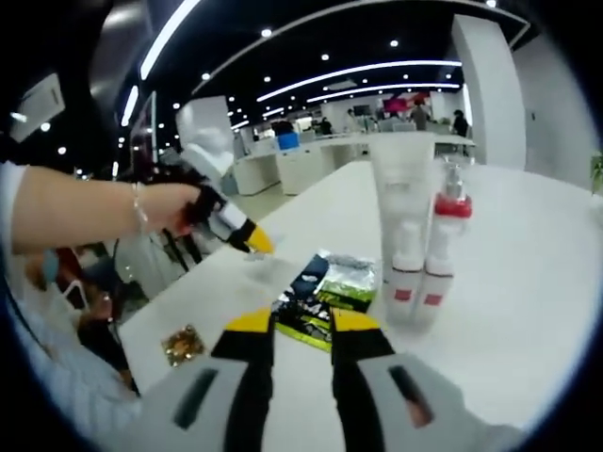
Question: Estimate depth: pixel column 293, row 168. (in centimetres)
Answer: 296.5 cm

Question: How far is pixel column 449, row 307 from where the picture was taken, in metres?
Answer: 0.177 m

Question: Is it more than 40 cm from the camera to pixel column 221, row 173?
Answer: no

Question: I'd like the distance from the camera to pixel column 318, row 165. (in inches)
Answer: 104.3 in

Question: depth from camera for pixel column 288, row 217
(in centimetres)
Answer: 52.9 cm

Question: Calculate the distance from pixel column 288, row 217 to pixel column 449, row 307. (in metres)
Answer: 0.432 m

